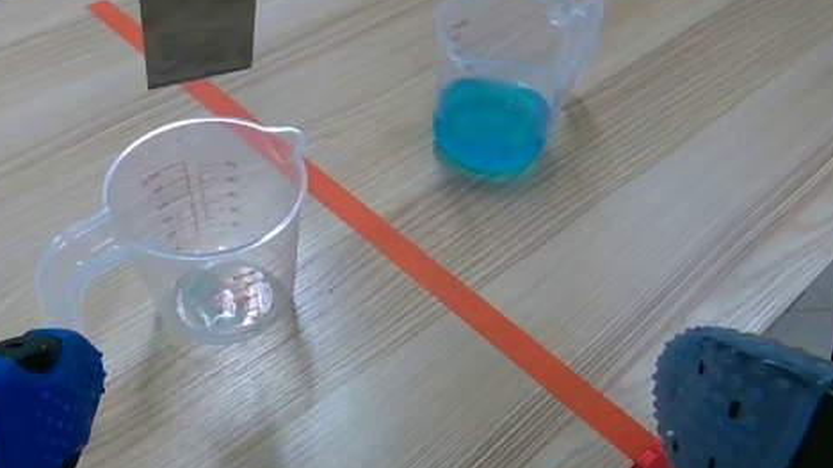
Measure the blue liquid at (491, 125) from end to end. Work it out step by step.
Physical size ≈ 7.1 cm
Endpoints: (434, 113), (546, 138)
Size in the image = √((546 − 434)² + (138 − 113)²) = 115 px
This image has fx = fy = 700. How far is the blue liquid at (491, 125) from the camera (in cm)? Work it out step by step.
Depth = focal length × physical size / size in the image = 700 × 7.1 / 115 = 43.2 cm
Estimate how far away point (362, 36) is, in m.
0.554
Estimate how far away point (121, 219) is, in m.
0.323
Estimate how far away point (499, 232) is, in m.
0.427
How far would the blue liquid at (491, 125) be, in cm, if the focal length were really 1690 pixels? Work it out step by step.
Depth = focal length × physical size / size in the image = 1690 × 7.1 / 115 = 104.3 cm
